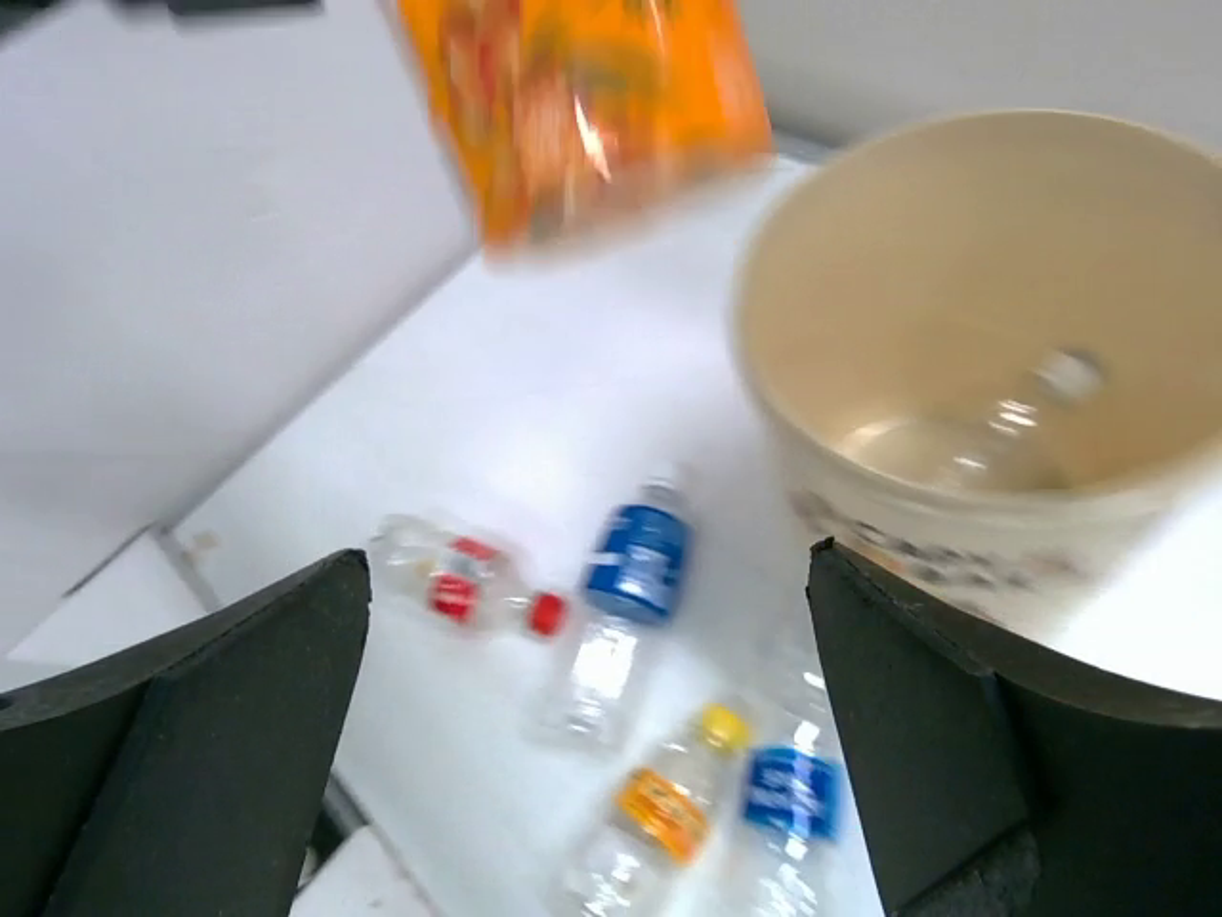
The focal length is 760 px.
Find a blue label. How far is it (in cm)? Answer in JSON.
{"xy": [791, 784], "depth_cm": 41.7}
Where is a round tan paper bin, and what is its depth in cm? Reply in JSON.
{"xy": [965, 247], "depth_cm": 44.4}
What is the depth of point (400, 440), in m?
0.707
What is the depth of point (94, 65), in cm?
53.5
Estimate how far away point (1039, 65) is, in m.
0.589
